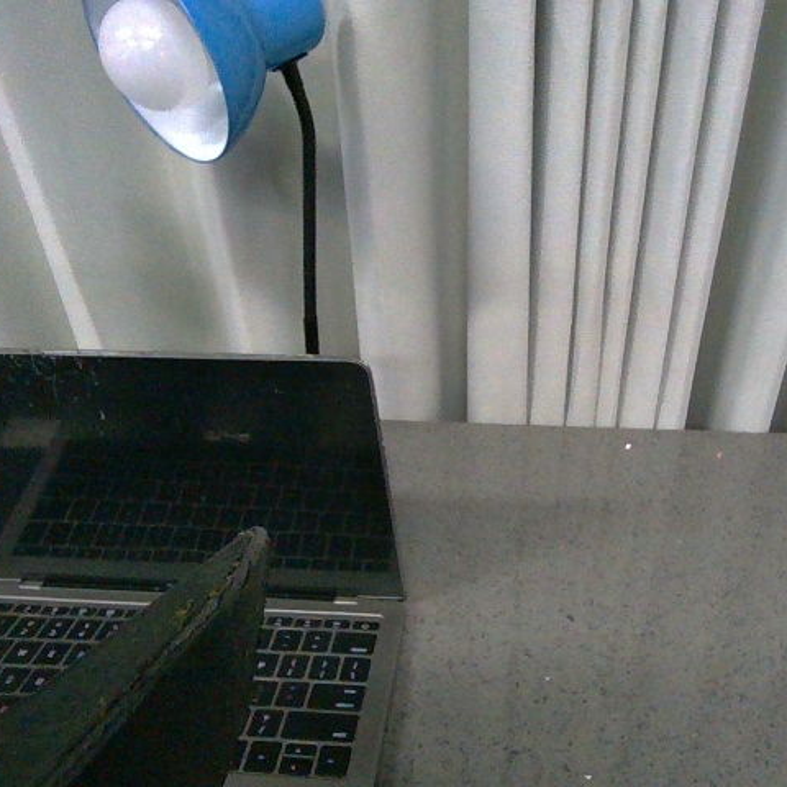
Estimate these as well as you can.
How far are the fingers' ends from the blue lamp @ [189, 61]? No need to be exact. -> 36 centimeters
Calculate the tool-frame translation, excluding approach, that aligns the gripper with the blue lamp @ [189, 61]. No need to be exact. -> left 16 centimeters, up 5 centimeters
